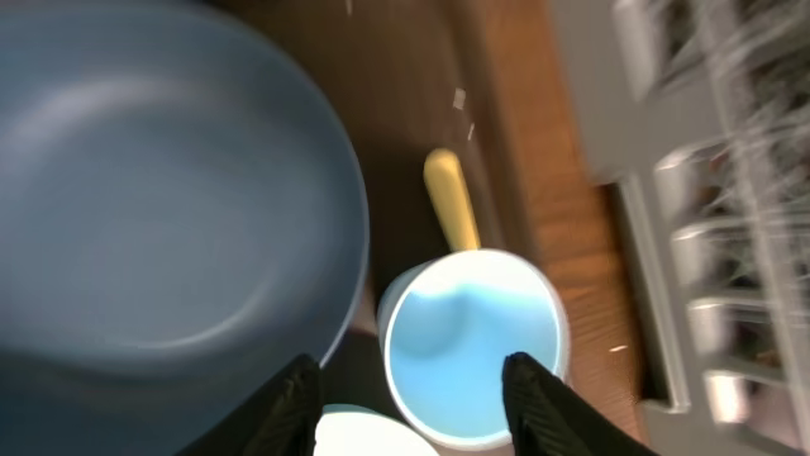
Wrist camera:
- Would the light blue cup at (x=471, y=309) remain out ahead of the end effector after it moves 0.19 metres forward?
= No
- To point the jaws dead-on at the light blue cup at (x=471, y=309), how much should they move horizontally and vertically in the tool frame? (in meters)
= right by 0.032, down by 0.052
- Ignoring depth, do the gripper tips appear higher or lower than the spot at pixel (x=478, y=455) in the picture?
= Higher
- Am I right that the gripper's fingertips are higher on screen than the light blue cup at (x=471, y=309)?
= No
